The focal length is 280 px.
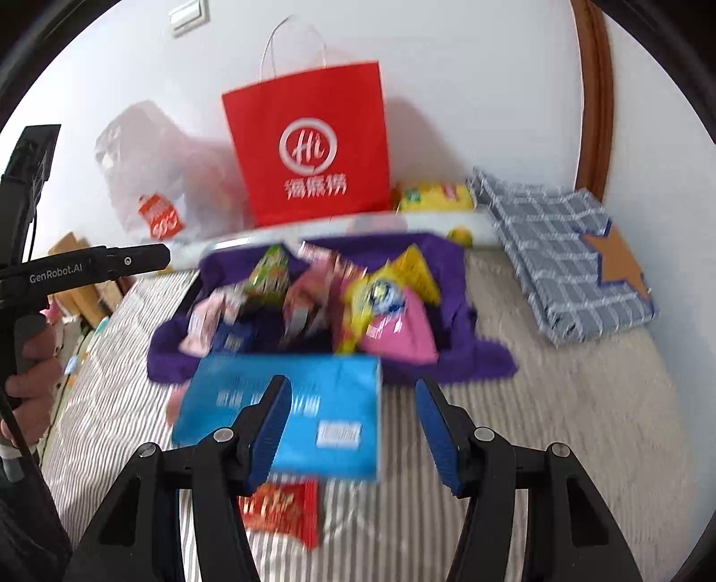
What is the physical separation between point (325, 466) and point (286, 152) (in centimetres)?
38.5

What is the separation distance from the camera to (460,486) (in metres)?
0.06

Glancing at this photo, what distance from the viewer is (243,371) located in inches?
7.57

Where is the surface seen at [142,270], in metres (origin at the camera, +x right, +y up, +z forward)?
(-0.139, 0.027, 0.142)

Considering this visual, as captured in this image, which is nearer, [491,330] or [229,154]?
[491,330]

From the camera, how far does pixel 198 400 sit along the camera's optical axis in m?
0.18

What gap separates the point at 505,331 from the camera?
26.6cm

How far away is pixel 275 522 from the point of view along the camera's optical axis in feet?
0.47

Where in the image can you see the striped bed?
(597,418)

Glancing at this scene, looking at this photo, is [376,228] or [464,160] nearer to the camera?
[376,228]

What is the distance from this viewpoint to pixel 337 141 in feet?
1.07

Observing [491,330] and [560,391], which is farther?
[491,330]

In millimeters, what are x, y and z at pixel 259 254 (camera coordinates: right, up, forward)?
(-136, 83, 376)

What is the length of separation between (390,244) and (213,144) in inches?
16.45

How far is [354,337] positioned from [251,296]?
0.435 ft

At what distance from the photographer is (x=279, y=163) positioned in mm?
354

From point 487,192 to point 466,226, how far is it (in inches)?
2.39

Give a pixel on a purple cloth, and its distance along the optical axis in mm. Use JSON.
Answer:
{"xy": [470, 353], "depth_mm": 211}

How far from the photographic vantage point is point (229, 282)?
14.57 inches
